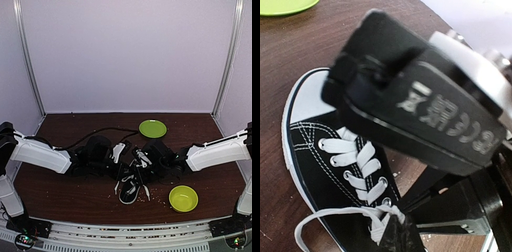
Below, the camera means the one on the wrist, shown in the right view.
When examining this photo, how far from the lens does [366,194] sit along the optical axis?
134mm

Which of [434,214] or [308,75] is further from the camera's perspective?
[308,75]

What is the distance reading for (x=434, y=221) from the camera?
8.1 centimetres

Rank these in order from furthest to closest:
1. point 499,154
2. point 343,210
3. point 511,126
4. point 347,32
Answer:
point 347,32 → point 343,210 → point 499,154 → point 511,126

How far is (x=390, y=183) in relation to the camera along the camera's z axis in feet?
0.475

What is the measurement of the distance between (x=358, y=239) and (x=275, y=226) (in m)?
0.076

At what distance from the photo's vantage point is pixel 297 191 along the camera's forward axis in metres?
0.142

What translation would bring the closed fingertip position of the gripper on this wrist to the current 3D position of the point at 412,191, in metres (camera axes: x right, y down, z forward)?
(0.008, -0.015, 0.013)

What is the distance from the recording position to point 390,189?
141 mm

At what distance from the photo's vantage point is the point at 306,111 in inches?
5.50

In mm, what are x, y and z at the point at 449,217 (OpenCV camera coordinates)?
(30, 45, 74)

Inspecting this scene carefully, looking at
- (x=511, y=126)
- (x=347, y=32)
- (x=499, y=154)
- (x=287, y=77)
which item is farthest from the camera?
(x=347, y=32)

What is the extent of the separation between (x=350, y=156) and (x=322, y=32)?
0.202m

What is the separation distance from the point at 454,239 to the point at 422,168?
0.352 feet

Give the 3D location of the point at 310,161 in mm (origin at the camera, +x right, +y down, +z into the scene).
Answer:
(-62, 28, 133)

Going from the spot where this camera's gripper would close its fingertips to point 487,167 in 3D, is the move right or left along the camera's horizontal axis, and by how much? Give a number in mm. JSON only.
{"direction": "right", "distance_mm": 42}

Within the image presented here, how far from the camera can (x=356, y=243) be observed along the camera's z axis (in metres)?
0.120

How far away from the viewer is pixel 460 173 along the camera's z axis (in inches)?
1.95

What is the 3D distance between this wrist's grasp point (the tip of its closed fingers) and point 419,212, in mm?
12

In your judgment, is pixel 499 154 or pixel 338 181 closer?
pixel 499 154

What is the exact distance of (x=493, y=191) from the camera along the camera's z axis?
6.4 cm

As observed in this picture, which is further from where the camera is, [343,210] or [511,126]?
[343,210]

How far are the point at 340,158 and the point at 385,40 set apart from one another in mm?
117

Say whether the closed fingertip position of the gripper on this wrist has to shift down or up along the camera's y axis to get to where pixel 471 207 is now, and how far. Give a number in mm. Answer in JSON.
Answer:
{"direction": "up", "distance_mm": 19}

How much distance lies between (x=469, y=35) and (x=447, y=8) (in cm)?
11.2

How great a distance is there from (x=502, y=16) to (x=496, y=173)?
0.555 m

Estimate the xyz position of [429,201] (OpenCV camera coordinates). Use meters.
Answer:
(0.023, 0.041, 0.089)
